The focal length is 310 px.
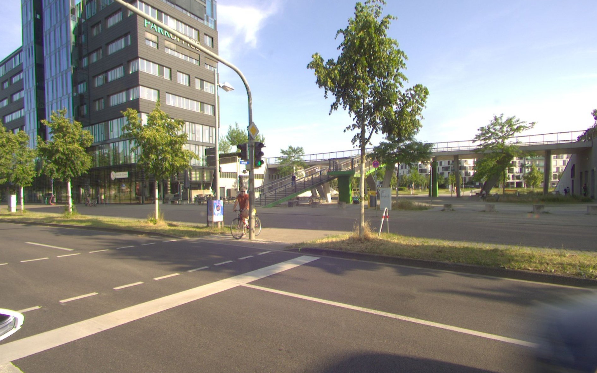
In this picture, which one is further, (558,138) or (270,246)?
(558,138)

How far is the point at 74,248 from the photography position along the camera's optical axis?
882 cm

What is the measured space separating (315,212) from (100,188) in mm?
36281

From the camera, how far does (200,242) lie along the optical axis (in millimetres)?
9897

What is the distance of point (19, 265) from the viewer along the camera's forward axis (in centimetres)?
665

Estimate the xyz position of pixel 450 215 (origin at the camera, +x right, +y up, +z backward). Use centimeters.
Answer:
(901, -164, -1840)

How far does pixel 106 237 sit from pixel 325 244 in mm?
8038

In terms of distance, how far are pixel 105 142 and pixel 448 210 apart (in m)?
43.1

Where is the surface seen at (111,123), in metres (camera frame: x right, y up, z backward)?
(-25.65, 8.30, -42.78)

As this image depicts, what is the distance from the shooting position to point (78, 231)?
1314cm

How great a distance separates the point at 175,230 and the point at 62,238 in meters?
3.72

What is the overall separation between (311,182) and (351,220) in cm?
1623

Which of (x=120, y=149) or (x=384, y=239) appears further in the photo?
(x=120, y=149)

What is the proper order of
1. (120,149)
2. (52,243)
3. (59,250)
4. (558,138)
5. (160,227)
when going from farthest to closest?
(120,149) → (558,138) → (160,227) → (52,243) → (59,250)

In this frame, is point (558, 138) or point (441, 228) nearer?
point (441, 228)

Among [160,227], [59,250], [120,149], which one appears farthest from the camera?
[120,149]

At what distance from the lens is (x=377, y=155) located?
25.6m

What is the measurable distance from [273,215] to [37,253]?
14045 millimetres

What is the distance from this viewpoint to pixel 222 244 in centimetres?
940

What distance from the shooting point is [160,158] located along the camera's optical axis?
13.9m

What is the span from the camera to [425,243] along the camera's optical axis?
9281 millimetres

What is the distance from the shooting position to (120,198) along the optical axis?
4109 cm

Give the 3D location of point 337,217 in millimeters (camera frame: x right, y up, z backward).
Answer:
(2366, -1791, -18513)
